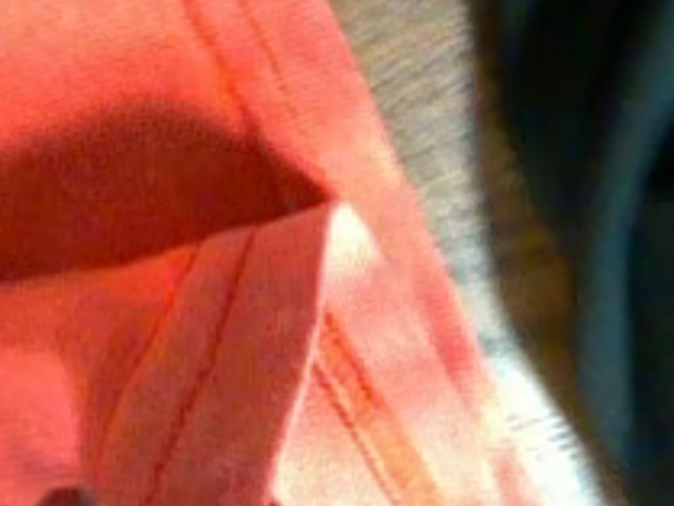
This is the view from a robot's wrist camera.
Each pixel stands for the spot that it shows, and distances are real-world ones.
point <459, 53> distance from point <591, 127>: 2 cm
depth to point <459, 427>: 14 cm
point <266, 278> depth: 12 cm
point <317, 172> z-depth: 13 cm
